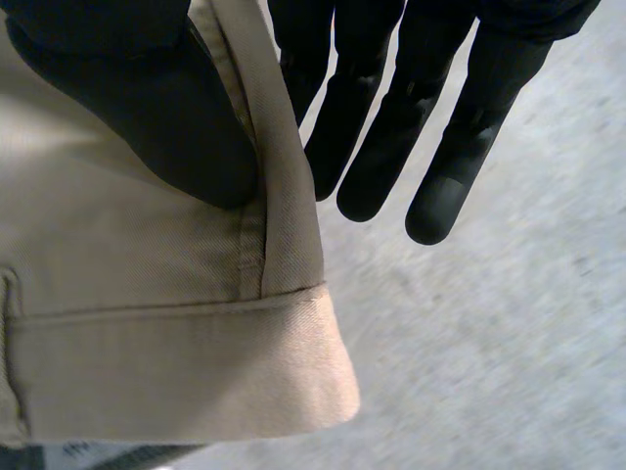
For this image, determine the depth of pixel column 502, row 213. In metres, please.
0.728 m
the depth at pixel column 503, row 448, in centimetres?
66.3 cm
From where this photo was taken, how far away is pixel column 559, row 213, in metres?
0.717 m
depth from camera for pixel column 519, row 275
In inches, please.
27.8 in
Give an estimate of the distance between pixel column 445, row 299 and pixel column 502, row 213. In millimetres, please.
195 mm
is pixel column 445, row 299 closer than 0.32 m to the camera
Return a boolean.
false
